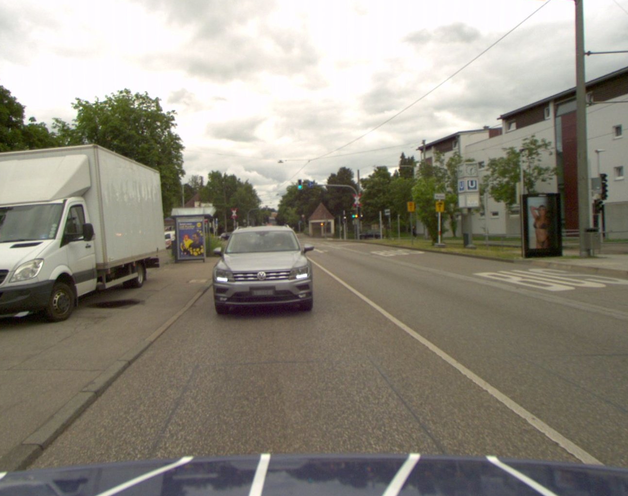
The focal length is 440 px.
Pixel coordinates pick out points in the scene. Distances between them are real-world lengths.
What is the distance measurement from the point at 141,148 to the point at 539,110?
120ft

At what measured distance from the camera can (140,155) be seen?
42.8m

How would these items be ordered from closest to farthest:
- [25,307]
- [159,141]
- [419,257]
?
[25,307], [419,257], [159,141]

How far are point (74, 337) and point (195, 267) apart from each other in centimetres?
1269

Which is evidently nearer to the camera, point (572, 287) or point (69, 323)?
point (69, 323)

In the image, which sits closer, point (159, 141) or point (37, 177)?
point (37, 177)

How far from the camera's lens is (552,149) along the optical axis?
36434mm

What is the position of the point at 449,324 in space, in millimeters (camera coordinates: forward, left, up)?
(7785, -2210, -1282)

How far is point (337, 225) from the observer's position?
7792cm

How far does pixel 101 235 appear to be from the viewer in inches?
342

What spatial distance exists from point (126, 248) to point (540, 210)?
14.2m

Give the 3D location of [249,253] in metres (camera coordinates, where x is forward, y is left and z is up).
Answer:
(9.84, 1.51, -0.12)

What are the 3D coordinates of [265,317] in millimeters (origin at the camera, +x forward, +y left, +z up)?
(8363, 976, -1311)

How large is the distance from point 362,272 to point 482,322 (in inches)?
342

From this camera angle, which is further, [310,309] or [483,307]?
[483,307]

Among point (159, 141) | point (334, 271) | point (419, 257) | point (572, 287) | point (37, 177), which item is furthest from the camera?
point (159, 141)

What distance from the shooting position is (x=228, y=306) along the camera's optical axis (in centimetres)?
740

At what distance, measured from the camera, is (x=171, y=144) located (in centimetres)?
4670

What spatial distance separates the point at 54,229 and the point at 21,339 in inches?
110

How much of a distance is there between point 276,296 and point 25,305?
400 centimetres

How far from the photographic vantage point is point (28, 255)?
270 inches

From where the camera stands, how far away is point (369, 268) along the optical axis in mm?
18246

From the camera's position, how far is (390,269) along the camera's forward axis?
17.6 m
